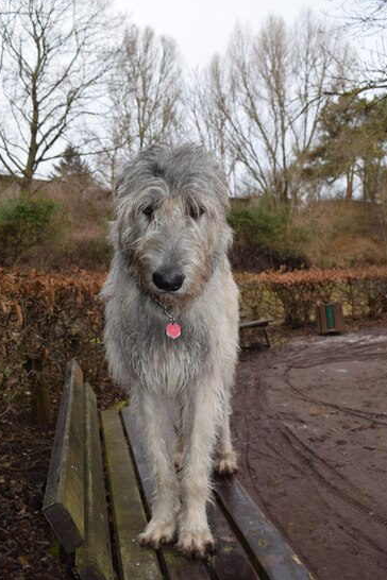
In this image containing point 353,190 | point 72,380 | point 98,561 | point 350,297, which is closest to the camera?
point 98,561

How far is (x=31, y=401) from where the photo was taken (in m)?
4.75

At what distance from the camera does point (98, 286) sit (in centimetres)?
604

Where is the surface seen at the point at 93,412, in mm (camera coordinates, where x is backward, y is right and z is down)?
(-3866, -826, 1009)

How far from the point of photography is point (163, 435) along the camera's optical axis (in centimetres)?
285

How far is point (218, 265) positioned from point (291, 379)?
5.03 meters

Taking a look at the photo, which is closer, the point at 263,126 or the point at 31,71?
the point at 31,71

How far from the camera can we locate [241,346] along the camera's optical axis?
1027cm

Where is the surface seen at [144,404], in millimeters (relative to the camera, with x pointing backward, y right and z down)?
(-2845, -299, 691)

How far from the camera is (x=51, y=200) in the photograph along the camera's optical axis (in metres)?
17.5

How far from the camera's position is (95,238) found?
18195 millimetres

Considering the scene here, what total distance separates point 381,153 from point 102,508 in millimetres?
21040

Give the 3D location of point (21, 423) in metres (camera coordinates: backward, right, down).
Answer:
(-4.72, -1.72, 1.34)

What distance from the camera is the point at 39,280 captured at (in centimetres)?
451

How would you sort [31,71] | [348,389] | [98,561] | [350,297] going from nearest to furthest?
[98,561]
[348,389]
[350,297]
[31,71]

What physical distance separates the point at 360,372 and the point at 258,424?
9.41 ft

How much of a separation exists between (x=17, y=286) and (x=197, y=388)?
2.06m

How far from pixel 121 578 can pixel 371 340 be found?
9264 mm

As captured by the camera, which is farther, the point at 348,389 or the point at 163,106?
the point at 163,106

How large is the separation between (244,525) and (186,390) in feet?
2.62

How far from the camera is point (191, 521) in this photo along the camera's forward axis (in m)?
2.55

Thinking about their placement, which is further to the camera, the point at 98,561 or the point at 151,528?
the point at 151,528

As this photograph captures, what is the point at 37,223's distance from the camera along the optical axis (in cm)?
1613
